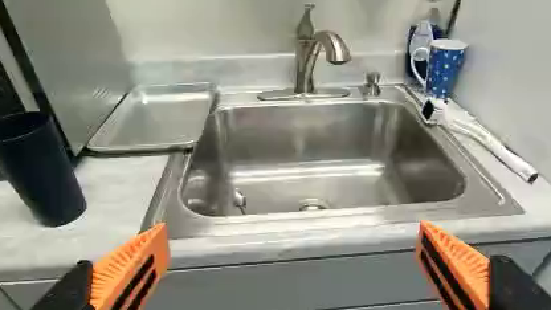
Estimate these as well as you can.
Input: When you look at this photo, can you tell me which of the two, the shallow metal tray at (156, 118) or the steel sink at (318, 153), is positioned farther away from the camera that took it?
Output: Of the shallow metal tray at (156, 118) and the steel sink at (318, 153), the one with the larger depth is the steel sink.
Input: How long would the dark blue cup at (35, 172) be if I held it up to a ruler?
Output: The overall length of the dark blue cup at (35, 172) works out to 18.4 cm.
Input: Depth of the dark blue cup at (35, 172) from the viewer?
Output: The dark blue cup at (35, 172) appears at a camera distance of 45.2 cm.
